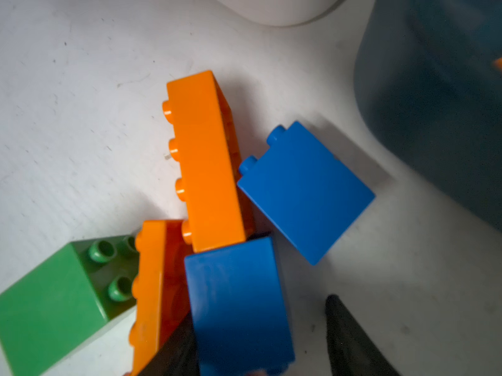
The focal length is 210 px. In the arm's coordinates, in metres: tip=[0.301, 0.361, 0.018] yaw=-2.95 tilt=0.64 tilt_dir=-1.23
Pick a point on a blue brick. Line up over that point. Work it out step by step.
Blue brick: pixel (237, 302)
Going straight down, the gripper lands at: (266, 305)
Error right in the image ≈ -0.006 m
Error up in the image ≈ 0.009 m
Image right, in the arm's axes = (cos(yaw), sin(yaw)) = (cos(-2.95), sin(-2.95)) = (-0.982, -0.190)
Image up, in the arm's axes = (-sin(yaw), cos(yaw)) = (0.190, -0.982)
Move = error right · image right + error up · image up = -0.006 · (-0.982, -0.190) + 0.009 · (0.190, -0.982) = (0.008, -0.008) m
Target = tip + move = (0.301, 0.361) + (0.008, -0.008) = (0.309, 0.353) m
Length of the move = √(0.008² + (-0.008)²) = 0.011 m
Lined up already (within 0.02 m)? 0.011 < 0.02, so yes
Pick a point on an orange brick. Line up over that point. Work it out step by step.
Orange brick: pixel (205, 162)
Going straight down, the gripper lands at: (266, 305)
Error right in the image ≈ -0.020 m
Error up in the image ≈ 0.055 m
Image right, in the arm's axes = (cos(yaw), sin(yaw)) = (cos(-2.95), sin(-2.95)) = (-0.982, -0.190)
Image up, in the arm's axes = (-sin(yaw), cos(yaw)) = (0.190, -0.982)
Move = error right · image right + error up · image up = -0.020 · (-0.982, -0.190) + 0.055 · (0.190, -0.982) = (0.030, -0.050) m
Target = tip + move = (0.301, 0.361) + (0.030, -0.050) = (0.331, 0.311) m
Length of the move = √(0.030² + (-0.050)²) = 0.058 m
Lined up already (within 0.02 m)? 0.058 ≥ 0.02, so no
